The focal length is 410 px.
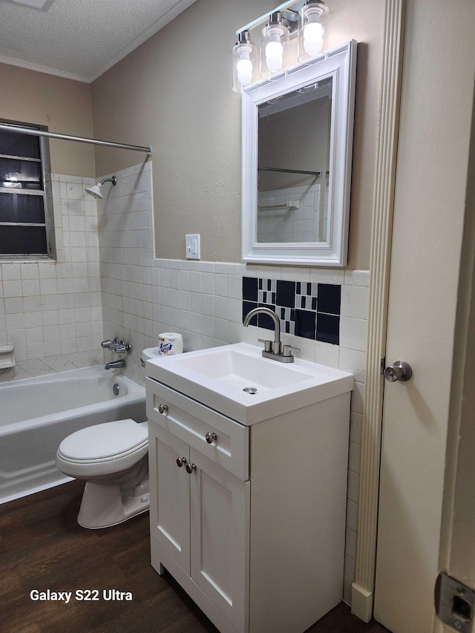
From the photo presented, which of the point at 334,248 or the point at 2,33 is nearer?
the point at 334,248

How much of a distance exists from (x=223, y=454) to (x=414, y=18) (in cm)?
136

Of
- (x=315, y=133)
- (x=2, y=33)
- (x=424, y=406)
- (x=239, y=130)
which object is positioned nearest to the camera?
(x=424, y=406)

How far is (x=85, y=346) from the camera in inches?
123

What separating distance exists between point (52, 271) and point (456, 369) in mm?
2981

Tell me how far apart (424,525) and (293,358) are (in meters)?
0.69

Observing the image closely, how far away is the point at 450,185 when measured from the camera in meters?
1.11

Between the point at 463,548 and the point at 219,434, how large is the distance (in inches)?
37.2

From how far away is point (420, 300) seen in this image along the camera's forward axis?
3.98 ft

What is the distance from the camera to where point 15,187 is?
2773 millimetres

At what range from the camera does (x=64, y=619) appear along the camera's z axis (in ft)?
4.77

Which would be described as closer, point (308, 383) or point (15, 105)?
point (308, 383)

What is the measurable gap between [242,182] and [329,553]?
4.86ft

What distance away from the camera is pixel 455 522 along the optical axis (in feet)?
1.22

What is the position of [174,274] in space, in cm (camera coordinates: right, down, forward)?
(-36, -23, 230)

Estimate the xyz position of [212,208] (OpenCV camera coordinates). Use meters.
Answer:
(-0.12, -0.52, 1.99)

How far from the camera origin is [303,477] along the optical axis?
1323 millimetres

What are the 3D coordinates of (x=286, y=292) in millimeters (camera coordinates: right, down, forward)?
(195, -95, 1647)

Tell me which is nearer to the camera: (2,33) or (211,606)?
(211,606)

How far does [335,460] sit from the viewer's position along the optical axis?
1411mm

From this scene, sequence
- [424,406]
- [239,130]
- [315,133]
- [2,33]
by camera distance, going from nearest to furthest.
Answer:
[424,406]
[315,133]
[239,130]
[2,33]

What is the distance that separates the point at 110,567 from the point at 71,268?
2.01 m

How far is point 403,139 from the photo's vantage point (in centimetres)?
121
